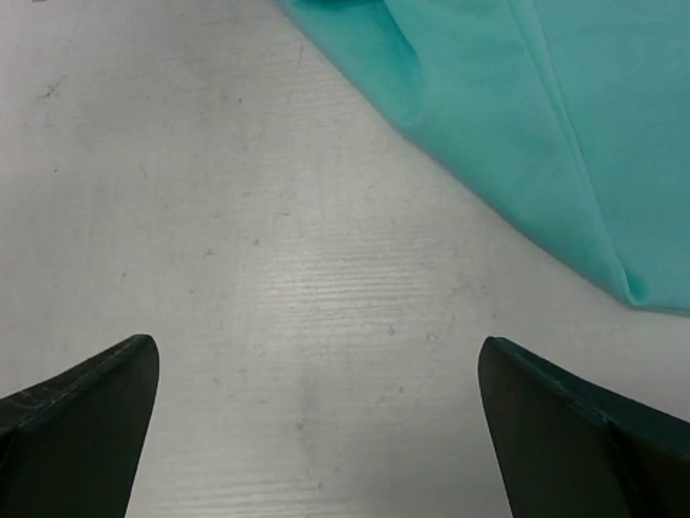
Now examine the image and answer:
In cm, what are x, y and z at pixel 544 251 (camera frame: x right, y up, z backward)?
(8.8, 0.3, -25.4)

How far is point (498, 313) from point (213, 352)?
0.13m

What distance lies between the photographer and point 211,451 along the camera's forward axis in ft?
0.85

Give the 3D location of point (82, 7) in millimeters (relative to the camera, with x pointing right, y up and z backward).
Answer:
(-146, 140, -308)

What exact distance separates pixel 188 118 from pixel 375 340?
148mm

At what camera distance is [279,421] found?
257mm

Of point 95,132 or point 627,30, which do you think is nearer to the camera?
point 627,30

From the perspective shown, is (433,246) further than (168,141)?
No

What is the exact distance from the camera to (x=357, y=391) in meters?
0.26

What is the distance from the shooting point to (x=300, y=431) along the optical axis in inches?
10.05

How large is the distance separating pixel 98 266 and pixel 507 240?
200 mm

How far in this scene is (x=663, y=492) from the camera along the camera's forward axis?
0.225ft

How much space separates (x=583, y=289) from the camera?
25.0 centimetres

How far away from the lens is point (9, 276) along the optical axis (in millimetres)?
287

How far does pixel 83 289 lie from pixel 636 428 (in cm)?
26.4

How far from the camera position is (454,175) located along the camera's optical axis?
0.27 meters

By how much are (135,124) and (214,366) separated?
134 mm

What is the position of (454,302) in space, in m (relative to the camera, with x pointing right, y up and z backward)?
(0.049, -0.019, -0.256)

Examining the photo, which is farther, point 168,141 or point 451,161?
point 168,141

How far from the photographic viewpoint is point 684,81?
258 mm

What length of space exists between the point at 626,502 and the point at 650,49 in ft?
0.81
